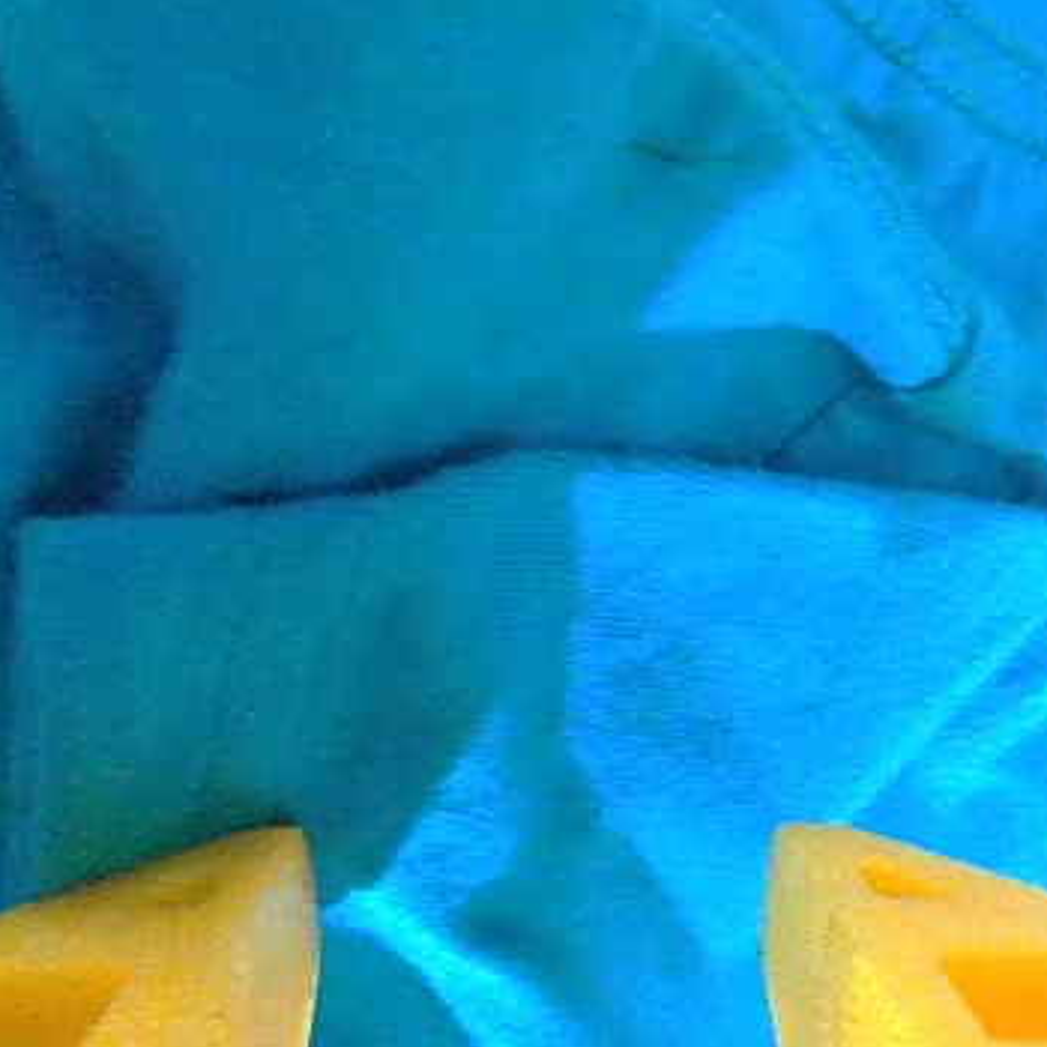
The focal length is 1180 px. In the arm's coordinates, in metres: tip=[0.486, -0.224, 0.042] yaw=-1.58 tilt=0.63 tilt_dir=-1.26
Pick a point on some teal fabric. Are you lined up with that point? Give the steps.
Teal fabric: at (593, 336)
Spot straight below the gripper: (487, 840)
Gap right in the picture ≈ 0.012 m
Gap up in the picture ≈ 0.041 m
Picture right, in the arm's axes = (cos(yaw), sin(yaw)) = (cos(-1.58), sin(-1.58)) = (-0.009, -1.000)
Picture up, in the arm's axes = (-sin(yaw), cos(yaw)) = (1.000, -0.009)
Move = gap right · picture right + gap up · picture up = 0.012 · (-0.009, -1.000) + 0.041 · (1.000, -0.009) = (0.041, -0.012) m
Goal = tip + move = (0.486, -0.224) + (0.041, -0.012) = (0.527, -0.236) m
Length of the move = √(0.041² + (-0.012)²) = 0.043 m
Lined up (within 0.02 m)? 0.043 ≥ 0.02, so no
